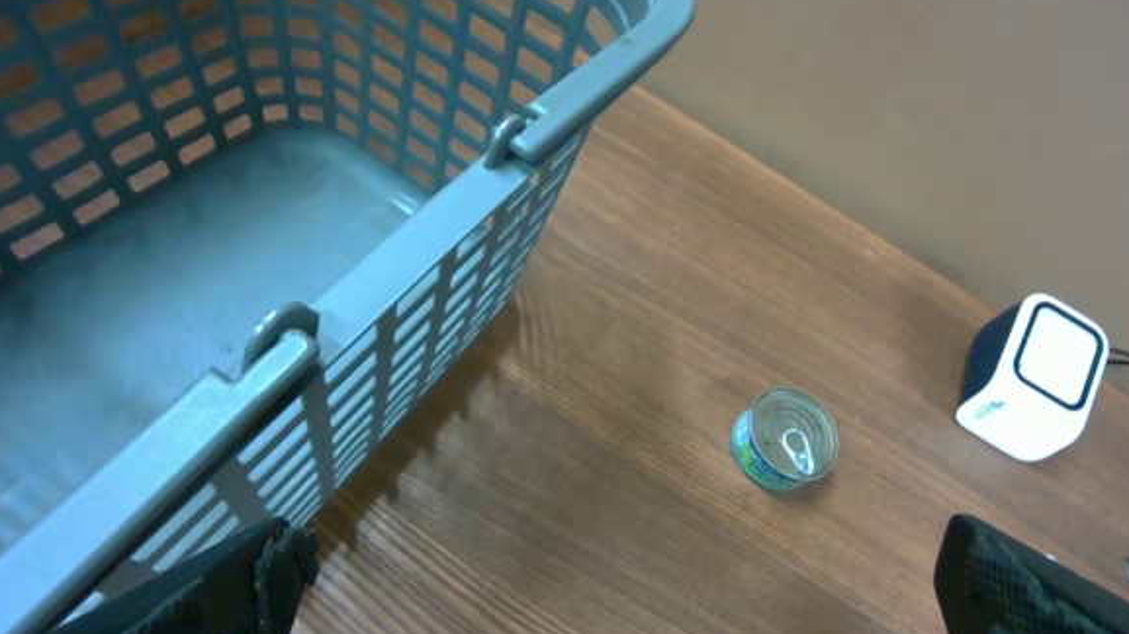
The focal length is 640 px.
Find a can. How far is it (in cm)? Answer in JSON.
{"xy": [783, 429], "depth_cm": 48.3}
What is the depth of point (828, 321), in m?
0.598
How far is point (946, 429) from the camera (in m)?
0.572
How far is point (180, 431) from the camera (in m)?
0.135
